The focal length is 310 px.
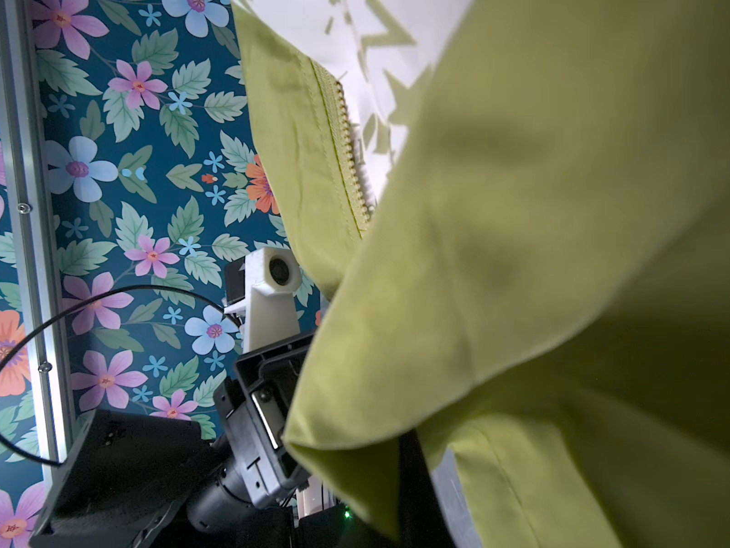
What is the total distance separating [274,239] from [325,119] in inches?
18.40

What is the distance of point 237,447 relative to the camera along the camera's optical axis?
163 mm

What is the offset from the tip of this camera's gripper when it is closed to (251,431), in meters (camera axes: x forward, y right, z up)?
(0.063, -0.063, -0.025)

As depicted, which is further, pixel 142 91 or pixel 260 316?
pixel 142 91

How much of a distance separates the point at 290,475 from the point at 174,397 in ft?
1.76

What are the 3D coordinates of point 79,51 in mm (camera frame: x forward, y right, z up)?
(464, -401, 295)

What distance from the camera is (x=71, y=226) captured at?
0.50 m

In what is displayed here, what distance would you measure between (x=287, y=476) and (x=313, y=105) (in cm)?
16.7

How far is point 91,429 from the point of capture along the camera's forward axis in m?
0.20

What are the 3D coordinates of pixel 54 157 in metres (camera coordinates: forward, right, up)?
(0.476, -0.439, 0.156)

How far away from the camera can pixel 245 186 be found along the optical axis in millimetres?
564

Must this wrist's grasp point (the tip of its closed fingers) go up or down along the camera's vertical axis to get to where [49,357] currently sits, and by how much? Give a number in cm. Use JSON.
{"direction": "down", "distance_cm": 6.1}

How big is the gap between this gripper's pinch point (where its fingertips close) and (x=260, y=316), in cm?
15.3

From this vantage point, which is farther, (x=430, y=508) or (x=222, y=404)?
(x=222, y=404)

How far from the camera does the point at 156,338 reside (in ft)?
1.83

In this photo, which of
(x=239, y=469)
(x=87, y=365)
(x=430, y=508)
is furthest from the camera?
(x=87, y=365)

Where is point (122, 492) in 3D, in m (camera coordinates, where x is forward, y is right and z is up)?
(0.193, -0.137, -0.116)

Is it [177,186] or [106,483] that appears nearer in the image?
[106,483]

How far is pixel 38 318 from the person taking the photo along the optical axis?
1.548ft

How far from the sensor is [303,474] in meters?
0.15

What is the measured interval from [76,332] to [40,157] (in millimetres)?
241

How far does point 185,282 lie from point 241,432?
469 millimetres

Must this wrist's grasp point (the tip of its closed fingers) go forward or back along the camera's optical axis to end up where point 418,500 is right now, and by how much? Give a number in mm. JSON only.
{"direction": "back", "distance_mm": 31}

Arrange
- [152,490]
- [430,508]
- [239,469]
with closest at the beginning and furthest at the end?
1. [430,508]
2. [239,469]
3. [152,490]

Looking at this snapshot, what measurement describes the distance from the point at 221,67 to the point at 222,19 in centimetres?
6.9

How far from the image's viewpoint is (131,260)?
527 millimetres

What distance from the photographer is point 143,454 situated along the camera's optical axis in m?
0.20
